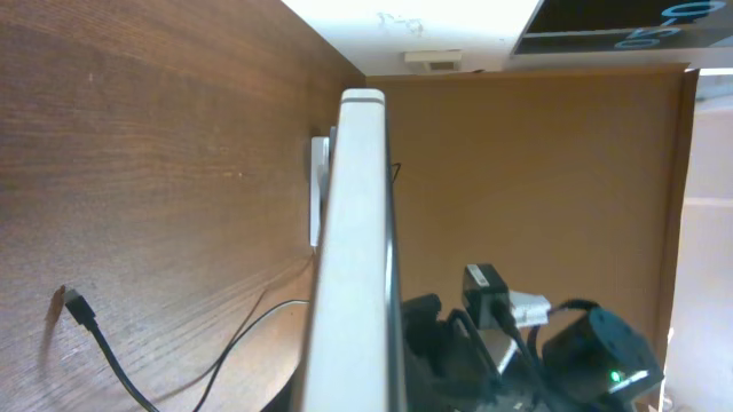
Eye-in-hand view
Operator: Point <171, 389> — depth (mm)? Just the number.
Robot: 365
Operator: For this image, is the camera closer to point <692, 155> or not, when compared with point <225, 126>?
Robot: no
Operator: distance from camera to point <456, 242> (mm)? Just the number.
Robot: 1019
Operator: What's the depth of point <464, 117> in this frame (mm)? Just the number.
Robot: 1003
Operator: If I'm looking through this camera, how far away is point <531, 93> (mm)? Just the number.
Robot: 956
